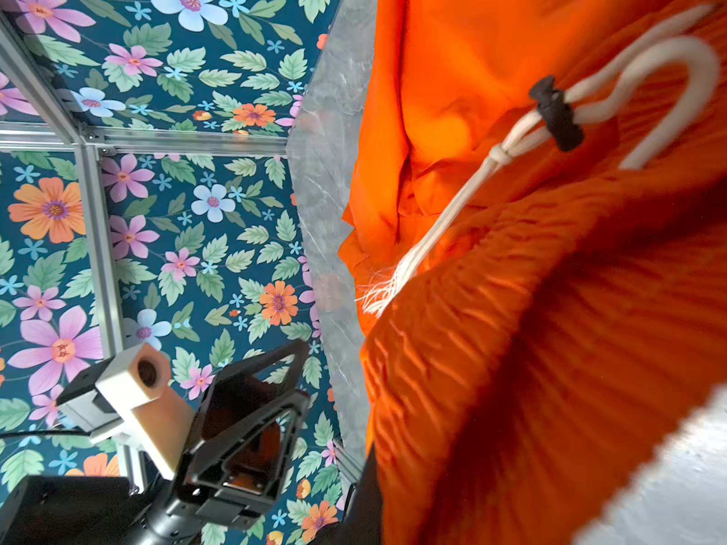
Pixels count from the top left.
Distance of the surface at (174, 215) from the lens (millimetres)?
749
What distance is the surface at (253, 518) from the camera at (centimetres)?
24
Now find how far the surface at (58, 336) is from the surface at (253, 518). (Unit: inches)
25
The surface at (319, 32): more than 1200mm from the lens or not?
no
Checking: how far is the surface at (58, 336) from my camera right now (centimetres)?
65
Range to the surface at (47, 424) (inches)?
25
